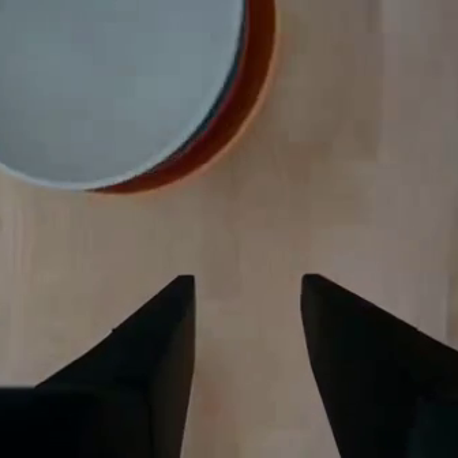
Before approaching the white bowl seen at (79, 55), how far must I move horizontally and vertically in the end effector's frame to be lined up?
7.2 cm to the left and 5.6 cm up
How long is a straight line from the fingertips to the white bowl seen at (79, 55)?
16.1 cm
